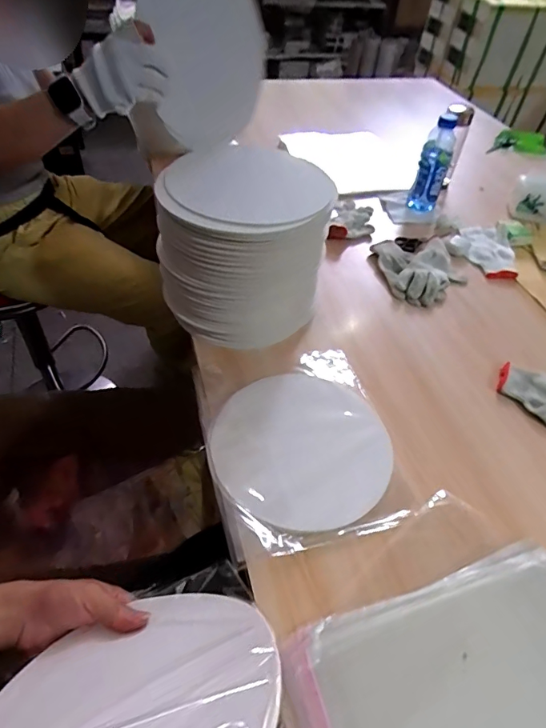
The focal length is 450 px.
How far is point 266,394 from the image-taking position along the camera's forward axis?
67.0cm

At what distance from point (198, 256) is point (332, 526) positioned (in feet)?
1.329

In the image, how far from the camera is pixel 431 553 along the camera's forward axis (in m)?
0.537

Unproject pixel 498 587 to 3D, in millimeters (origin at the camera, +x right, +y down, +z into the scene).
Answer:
(256, 254, 514)

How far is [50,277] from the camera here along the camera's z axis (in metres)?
0.952

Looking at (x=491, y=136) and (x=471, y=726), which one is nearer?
(x=471, y=726)

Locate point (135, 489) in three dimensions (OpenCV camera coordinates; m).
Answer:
(-0.378, 0.345, 1.247)

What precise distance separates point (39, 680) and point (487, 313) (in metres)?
0.839

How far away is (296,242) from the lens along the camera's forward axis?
0.634 metres

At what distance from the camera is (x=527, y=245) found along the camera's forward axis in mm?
1004

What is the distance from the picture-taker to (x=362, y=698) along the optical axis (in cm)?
43.8

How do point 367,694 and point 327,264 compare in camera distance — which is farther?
point 327,264

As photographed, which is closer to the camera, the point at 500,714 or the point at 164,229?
the point at 500,714

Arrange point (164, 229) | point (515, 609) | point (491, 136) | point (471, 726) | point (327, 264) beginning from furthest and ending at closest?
point (491, 136), point (327, 264), point (164, 229), point (515, 609), point (471, 726)

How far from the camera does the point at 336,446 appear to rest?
2.040 feet

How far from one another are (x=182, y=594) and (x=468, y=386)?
0.532 meters

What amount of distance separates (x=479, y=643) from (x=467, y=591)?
5.1cm

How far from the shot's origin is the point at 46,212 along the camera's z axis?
3.208 feet

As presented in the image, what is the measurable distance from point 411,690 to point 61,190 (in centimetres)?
116.2

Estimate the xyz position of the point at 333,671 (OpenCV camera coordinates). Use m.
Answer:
(0.060, 0.305, 0.449)

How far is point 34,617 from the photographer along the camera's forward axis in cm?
42.6

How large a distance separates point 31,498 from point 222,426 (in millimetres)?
790

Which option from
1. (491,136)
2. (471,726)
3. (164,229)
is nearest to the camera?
(471,726)
